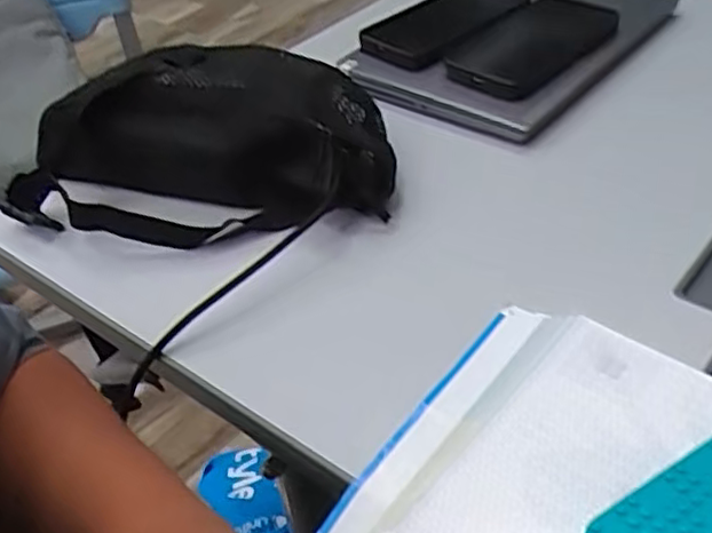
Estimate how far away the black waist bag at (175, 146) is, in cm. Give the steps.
Edge pixels: (9, 183), (396, 183)
True span ≈ 28.1 cm
Apparent span = 396 − 9 = 387 px
Focal length ≈ 730 px
Distance from the camera = focal length × true span / apparent span = 730 × 28.1 / 387 = 53.0 cm
